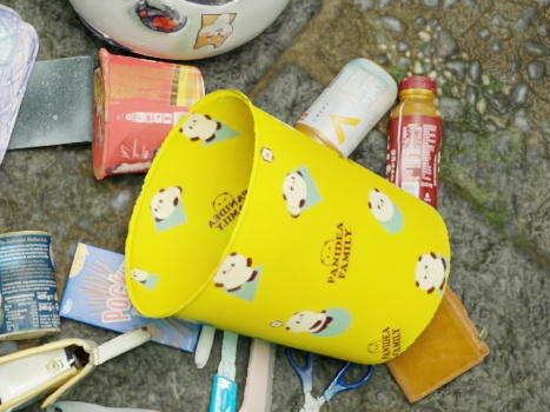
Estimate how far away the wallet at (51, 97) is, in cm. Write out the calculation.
Edge pixels: (51, 59), (51, 145)
True size ≈ 9.6 cm
Size in the image = 145 - 59 = 86 px
Focal length ≈ 1080 px
Distance from the camera = focal length × true size / size in the image = 1080 × 9.6 / 86 = 120.6 cm
